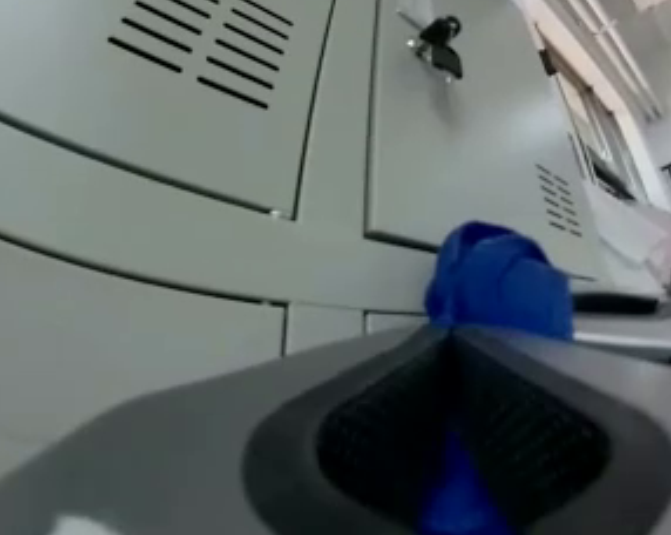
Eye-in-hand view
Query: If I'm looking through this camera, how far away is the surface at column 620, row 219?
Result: The estimated depth of the surface at column 620, row 219 from the camera is 0.751 m.
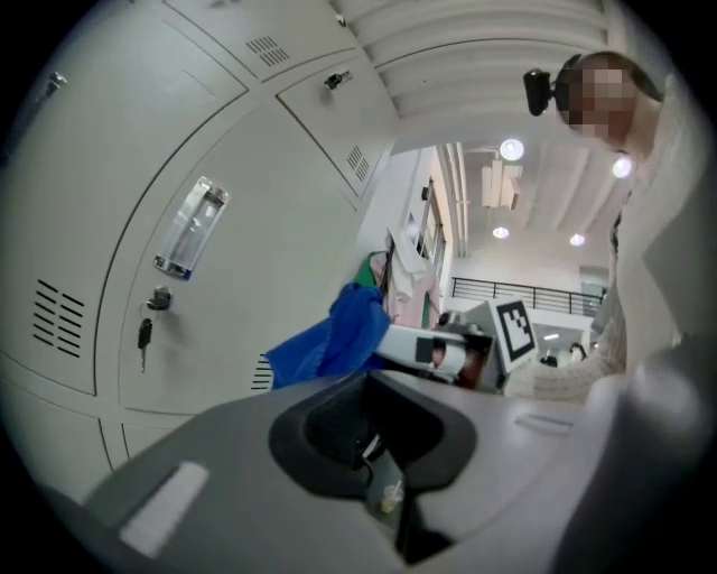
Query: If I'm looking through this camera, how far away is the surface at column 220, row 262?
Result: The estimated depth of the surface at column 220, row 262 from the camera is 0.167 m.
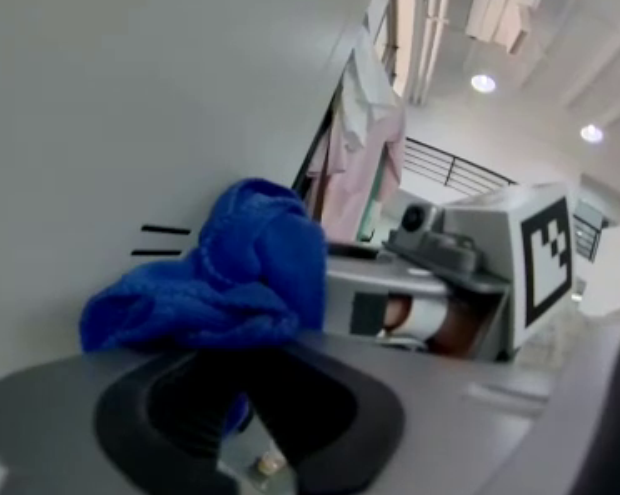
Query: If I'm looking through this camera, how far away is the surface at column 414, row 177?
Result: The estimated depth of the surface at column 414, row 177 from the camera is 5.593 m.
